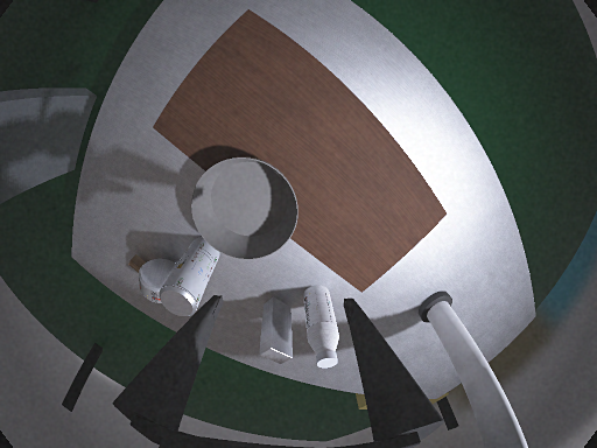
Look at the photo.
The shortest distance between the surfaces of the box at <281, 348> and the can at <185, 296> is 0.126 m.
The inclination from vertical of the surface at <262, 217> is 90°.
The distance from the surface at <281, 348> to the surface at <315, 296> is 0.106 m.
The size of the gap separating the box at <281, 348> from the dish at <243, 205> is 0.120 m.
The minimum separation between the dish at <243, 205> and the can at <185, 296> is 0.021 m.
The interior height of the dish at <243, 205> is 0.048 m.
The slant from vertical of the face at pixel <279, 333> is 0°.
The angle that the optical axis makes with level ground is 65°.
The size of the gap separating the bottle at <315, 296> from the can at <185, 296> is 0.167 m.
